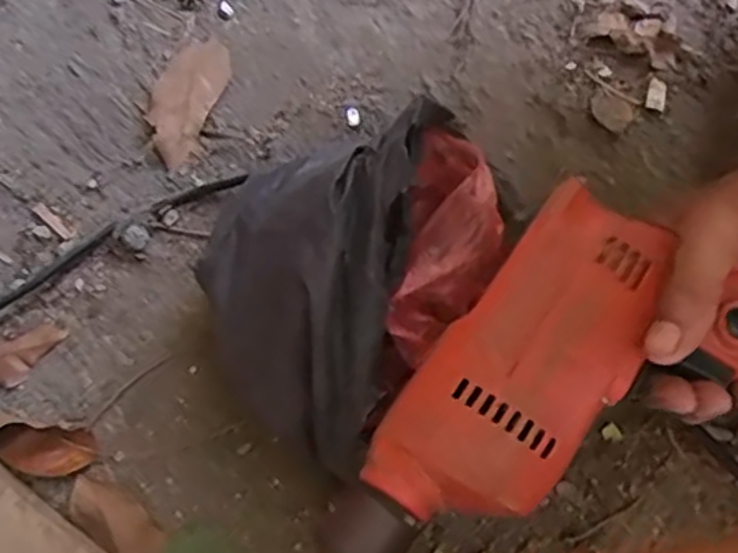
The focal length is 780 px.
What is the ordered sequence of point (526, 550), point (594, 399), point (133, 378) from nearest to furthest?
point (594, 399) < point (526, 550) < point (133, 378)

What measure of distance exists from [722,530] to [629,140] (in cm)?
22.8

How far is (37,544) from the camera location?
0.408 metres

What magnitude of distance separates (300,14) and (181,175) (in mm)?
134

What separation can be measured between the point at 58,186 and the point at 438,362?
29.6 cm

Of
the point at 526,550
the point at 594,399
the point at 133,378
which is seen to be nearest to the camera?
the point at 594,399

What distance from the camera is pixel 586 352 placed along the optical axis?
319mm

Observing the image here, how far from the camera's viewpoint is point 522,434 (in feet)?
1.007

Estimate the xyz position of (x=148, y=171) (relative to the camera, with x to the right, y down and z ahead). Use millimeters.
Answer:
(-139, -66, 494)

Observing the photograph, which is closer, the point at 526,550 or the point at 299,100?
the point at 526,550

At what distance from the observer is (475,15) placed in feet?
1.660

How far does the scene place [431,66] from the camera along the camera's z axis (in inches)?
19.61

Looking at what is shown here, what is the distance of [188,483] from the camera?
44.1 centimetres

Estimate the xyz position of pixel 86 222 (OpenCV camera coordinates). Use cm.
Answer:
(-17.6, -3.4, 48.7)

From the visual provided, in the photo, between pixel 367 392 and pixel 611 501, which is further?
pixel 611 501

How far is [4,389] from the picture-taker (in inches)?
18.25

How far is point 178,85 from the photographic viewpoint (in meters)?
0.498

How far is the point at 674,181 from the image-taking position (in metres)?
0.471

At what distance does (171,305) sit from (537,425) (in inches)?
9.56

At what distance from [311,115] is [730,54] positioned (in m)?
0.265

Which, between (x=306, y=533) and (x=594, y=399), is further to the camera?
(x=306, y=533)

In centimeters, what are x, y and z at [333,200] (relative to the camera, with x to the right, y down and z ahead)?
(-1.6, -3.4, 34.5)

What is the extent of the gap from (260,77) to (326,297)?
0.717 feet
